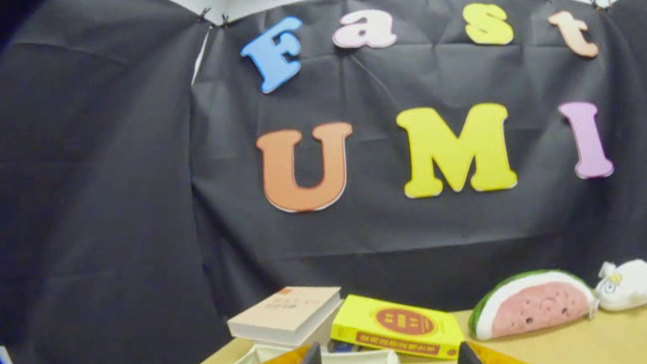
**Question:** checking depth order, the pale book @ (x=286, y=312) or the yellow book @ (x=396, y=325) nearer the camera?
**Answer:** The yellow book

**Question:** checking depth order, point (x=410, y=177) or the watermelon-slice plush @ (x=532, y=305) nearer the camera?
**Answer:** The watermelon-slice plush @ (x=532, y=305)

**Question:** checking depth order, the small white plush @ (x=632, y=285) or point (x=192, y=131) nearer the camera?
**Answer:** The small white plush @ (x=632, y=285)

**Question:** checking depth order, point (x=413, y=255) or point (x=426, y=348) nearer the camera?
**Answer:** Point (x=426, y=348)

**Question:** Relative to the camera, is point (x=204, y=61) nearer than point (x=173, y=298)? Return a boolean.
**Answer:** False

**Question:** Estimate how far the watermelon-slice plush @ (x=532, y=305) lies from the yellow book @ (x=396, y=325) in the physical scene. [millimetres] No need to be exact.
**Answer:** 289 mm

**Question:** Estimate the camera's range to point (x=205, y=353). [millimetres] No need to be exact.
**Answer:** 848 mm

